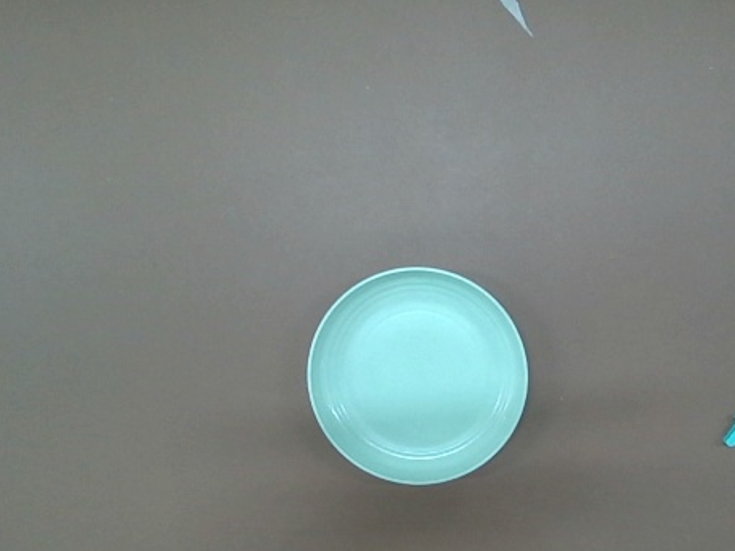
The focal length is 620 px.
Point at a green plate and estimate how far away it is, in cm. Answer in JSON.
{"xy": [416, 359], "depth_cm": 57.5}
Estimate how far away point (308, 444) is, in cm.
59.2
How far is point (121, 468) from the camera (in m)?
0.597
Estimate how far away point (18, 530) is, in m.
0.608
